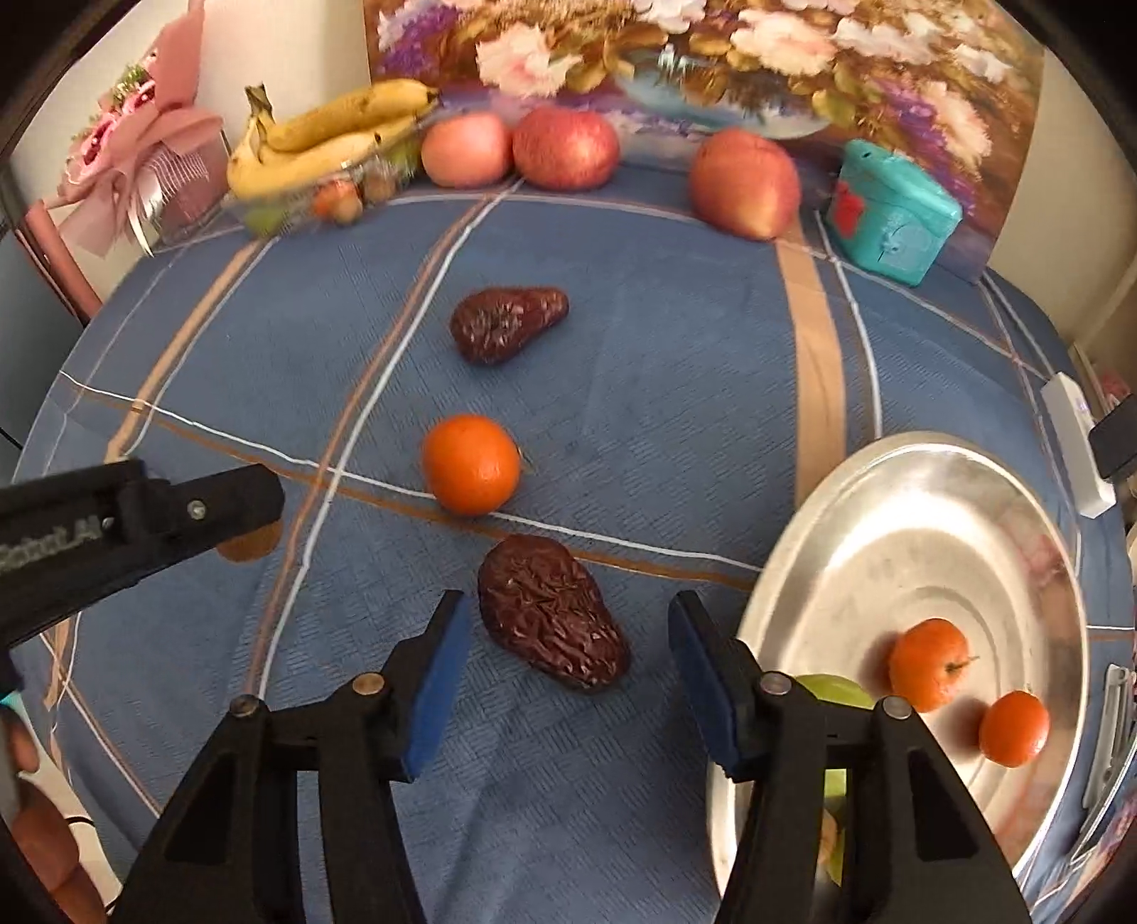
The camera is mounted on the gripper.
Trimming the image from the bottom edge upward, which of the tangerine at x=470, y=463 or the wrinkled dark date stays visible longer?
The tangerine.
If a sheet slid horizontally across the camera's lens and covered the green fruit at x=836, y=689 before the wrinkled dark date, which side did it come in from, right or left?
Right.
To drag a selection box from the center of the tangerine at x=470, y=463 to the center of the wrinkled dark date in top-origin pixel coordinates, would the y displacement be negative or positive?
Positive.
If the wrist camera rolled 180 degrees about its lens axis, on which side of the tangerine at x=470, y=463 would the green fruit at x=836, y=689 appear, right or left?
Left.
